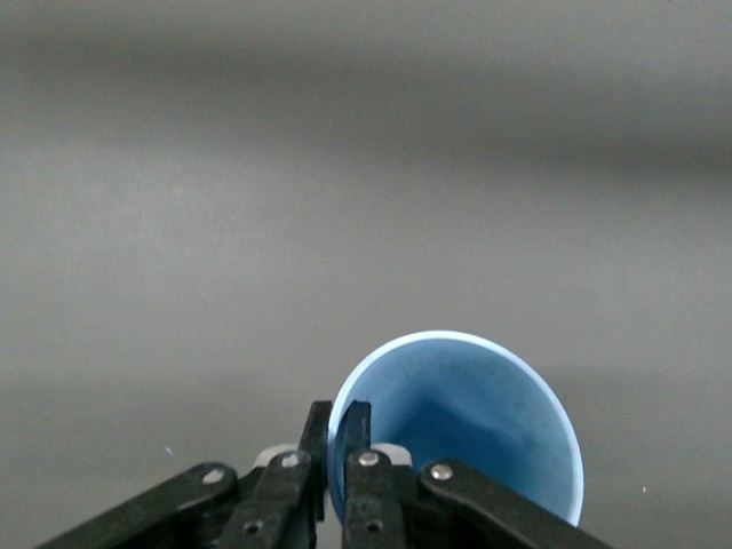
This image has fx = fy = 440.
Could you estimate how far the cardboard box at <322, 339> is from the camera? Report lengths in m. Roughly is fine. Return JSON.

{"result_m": null}

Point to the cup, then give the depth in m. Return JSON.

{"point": [469, 419], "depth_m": 0.19}

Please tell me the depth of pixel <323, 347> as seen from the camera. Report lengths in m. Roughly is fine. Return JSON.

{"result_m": 0.40}

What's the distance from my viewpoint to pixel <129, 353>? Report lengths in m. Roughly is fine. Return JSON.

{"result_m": 0.40}

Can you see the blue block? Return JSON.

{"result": false}

